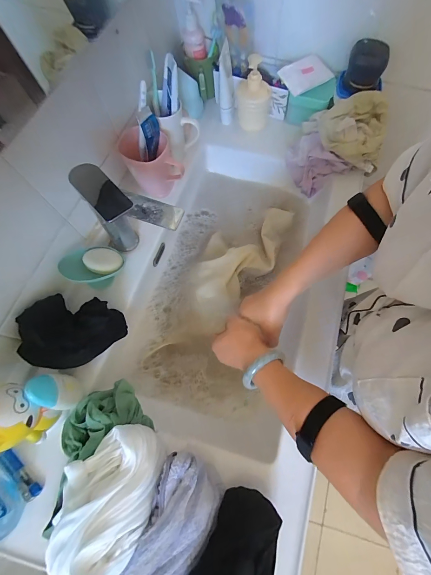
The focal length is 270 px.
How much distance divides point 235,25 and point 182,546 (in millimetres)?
874

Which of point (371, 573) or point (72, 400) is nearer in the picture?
point (72, 400)

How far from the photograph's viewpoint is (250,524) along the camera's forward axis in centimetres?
32.8

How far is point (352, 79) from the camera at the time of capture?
0.523m

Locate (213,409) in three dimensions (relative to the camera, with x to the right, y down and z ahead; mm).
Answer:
(5, 225, 493)

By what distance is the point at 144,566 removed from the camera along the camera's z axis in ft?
0.987

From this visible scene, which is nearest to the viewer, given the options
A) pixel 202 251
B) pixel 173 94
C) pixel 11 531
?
pixel 11 531

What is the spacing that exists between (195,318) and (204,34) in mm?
650

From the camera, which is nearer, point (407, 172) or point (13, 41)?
point (407, 172)

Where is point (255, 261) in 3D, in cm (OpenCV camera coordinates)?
(9.5, -5.7, 56.9)

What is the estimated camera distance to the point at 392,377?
0.696ft

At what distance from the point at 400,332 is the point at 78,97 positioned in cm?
54.5

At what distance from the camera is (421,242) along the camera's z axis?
232mm

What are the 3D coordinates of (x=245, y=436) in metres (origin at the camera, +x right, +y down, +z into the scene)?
(0.056, 0.249, 0.437)

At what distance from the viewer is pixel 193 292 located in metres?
0.591

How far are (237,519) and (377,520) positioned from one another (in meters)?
0.194

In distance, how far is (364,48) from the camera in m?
0.485

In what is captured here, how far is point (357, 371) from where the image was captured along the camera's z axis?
0.883 ft

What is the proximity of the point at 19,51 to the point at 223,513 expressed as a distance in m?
1.275

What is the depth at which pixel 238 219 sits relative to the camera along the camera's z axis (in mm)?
646

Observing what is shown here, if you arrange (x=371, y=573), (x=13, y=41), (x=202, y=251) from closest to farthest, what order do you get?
(x=202, y=251)
(x=13, y=41)
(x=371, y=573)

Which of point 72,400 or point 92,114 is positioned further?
point 92,114

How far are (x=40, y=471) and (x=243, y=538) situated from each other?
0.318 meters
